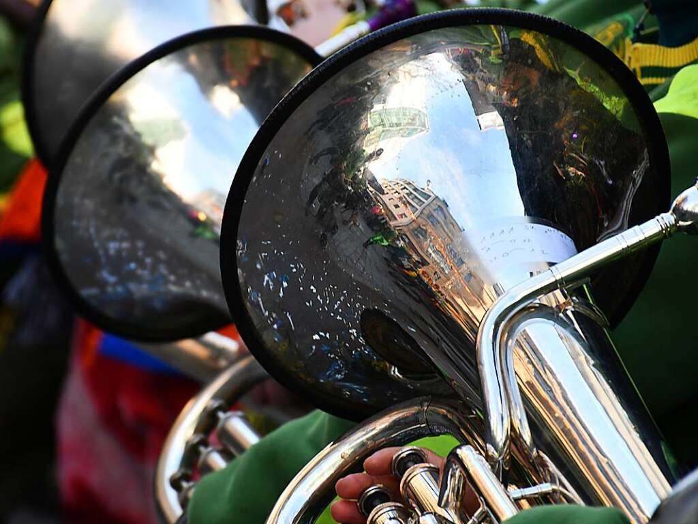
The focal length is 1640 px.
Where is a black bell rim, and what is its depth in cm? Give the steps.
Pixel: (364, 50)
Endpoints: (221, 263), (615, 57)
Apparent span = sqrt((615 - 221)^2 + (263 - 57)^2) = 445 px
Physical span ≈ 27.5 cm
Depth = focal length * physical span / apparent span = 1640 * 27.5 / 445 = 101.3 cm
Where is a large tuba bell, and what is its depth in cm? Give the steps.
Pixel: (163, 179)
Endpoints: (96, 322), (233, 26)
Apparent span = sqrt((233 - 96)^2 + (322 - 26)^2) = 326 px
Physical span ≈ 27.5 cm
Depth = focal length * physical span / apparent span = 1640 * 27.5 / 326 = 138.3 cm
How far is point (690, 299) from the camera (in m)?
1.091
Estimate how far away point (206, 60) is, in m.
1.396
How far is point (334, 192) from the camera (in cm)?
101.6
